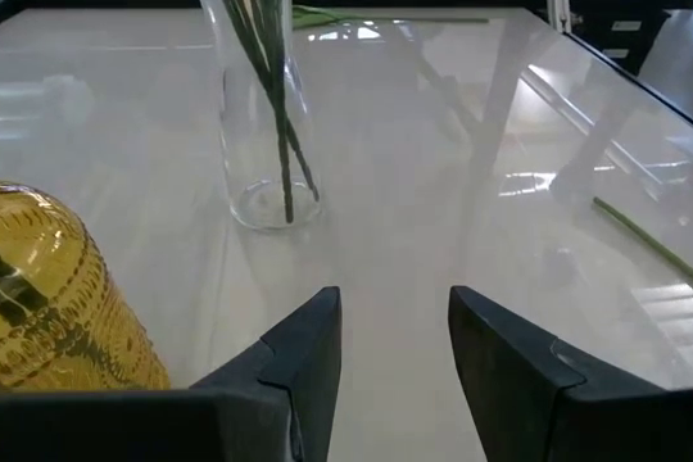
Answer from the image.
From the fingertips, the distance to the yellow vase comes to 0.090 m.
